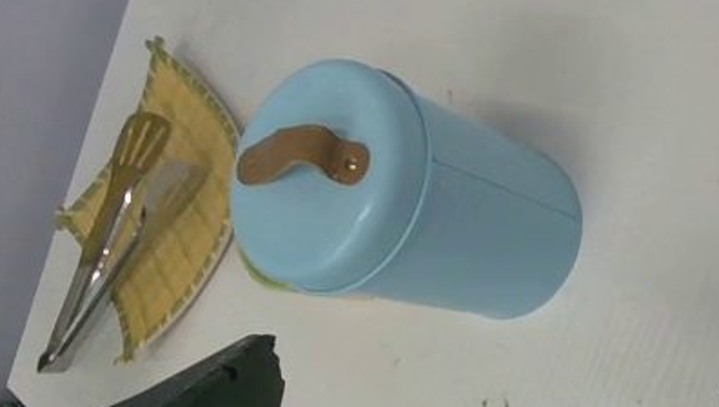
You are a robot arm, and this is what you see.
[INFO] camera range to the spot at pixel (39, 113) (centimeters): 90.6
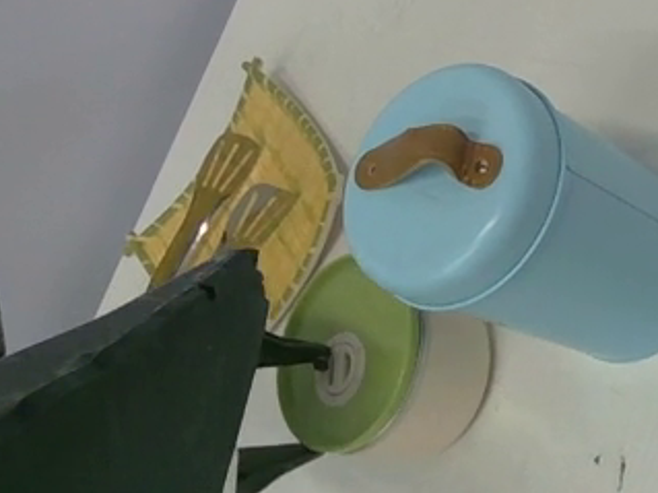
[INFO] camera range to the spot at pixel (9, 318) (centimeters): 94.0
